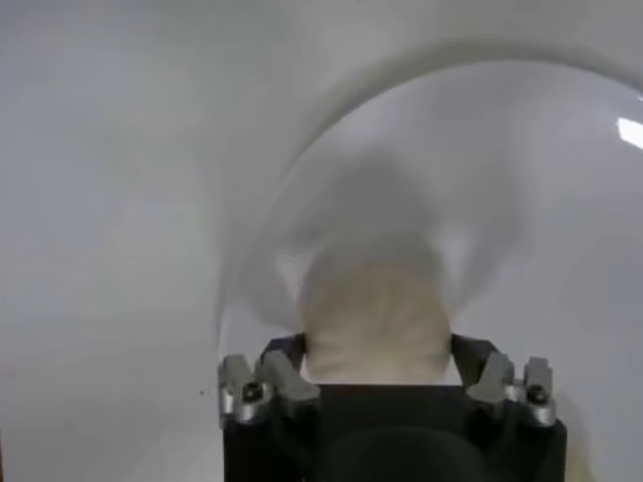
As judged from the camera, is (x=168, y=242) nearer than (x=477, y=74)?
No

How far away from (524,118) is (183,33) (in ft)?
0.639

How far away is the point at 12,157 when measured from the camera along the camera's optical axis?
25.1cm

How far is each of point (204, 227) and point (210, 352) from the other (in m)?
0.071

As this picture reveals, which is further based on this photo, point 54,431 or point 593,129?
point 54,431

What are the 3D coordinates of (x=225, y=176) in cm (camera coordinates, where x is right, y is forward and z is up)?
(-5.3, 24.5, 3.6)

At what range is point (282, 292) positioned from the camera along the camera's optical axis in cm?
23.6

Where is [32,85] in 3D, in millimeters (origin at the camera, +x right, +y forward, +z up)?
(-158, 249, 85)

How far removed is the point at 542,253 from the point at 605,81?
100 millimetres

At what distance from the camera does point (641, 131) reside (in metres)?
0.223

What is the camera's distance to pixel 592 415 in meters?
0.240

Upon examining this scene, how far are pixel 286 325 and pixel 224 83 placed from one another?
0.455ft

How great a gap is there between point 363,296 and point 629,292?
0.158 metres

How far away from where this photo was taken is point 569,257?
23.6 cm

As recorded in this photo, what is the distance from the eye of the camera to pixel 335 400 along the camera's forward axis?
0.511ft

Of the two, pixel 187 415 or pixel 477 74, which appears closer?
pixel 477 74

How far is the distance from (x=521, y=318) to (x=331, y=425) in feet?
0.491

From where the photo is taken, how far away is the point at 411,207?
236 mm

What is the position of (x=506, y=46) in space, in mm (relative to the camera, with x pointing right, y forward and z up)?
(106, 237, 112)

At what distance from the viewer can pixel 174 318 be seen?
0.814 ft

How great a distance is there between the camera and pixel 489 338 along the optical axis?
0.240 m
